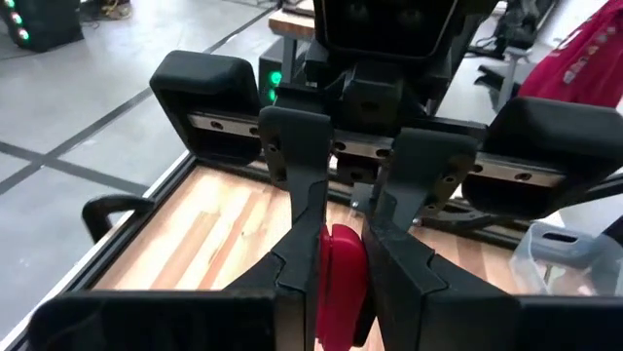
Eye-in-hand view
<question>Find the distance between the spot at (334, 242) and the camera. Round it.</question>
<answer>9 cm</answer>
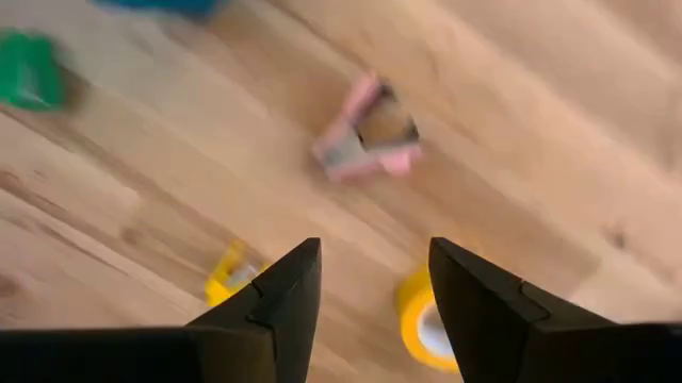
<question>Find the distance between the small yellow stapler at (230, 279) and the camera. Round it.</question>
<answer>22 cm</answer>
